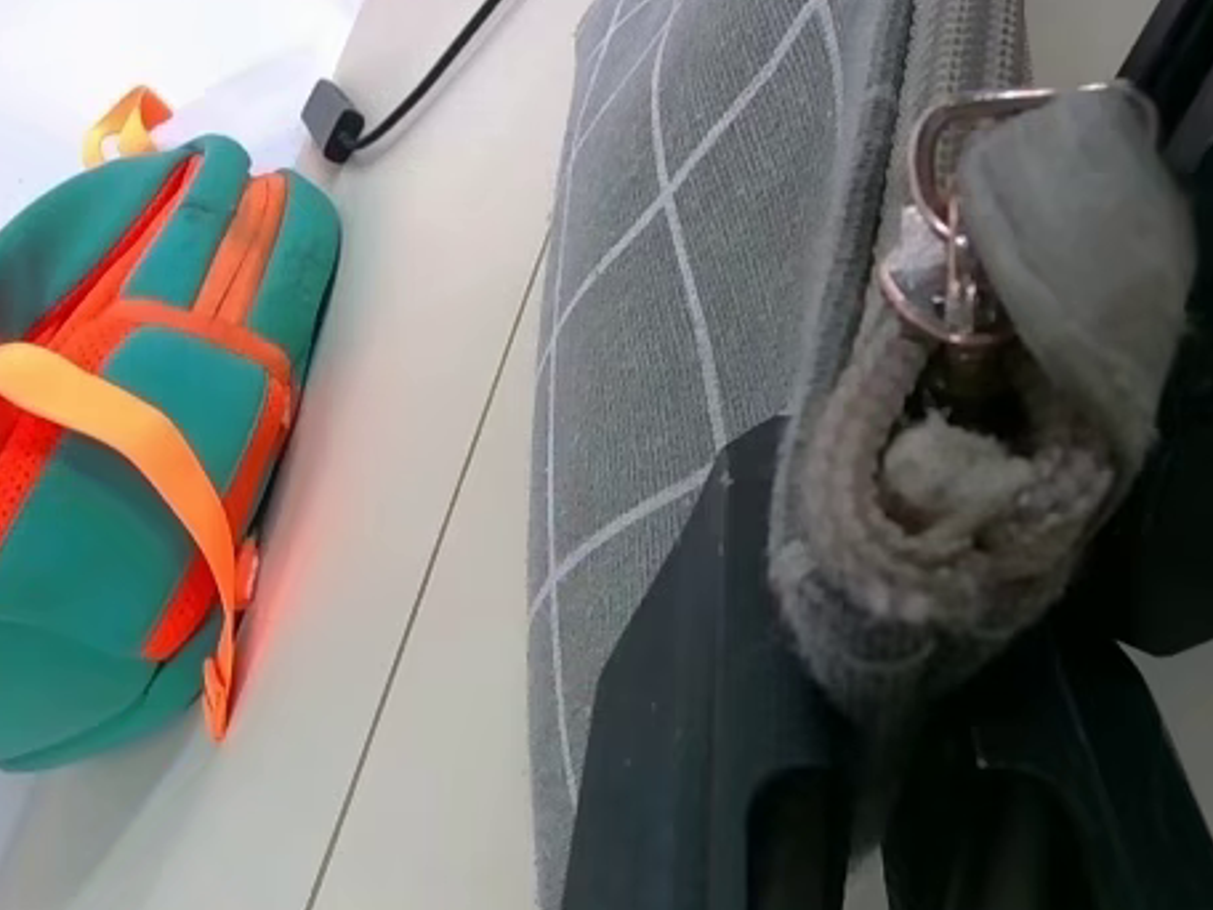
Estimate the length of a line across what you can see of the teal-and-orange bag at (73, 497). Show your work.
Physical span ≈ 23.3 cm
Edge pixels: (9, 767), (154, 156)
Span in the image = √((154 − 9)² + (767 − 156)²) = 628 px
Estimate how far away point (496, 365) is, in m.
0.286
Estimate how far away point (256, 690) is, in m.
0.317
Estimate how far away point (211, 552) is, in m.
0.302
